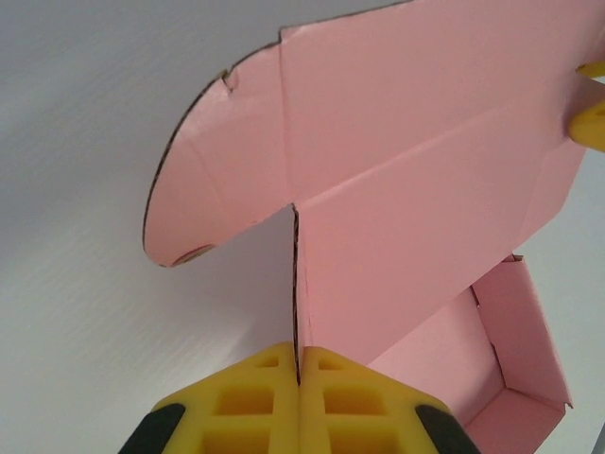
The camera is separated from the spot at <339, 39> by 8 centimetres.
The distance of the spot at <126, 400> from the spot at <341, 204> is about 13 centimetres.
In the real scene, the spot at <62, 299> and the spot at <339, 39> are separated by 14 centimetres, point to point.
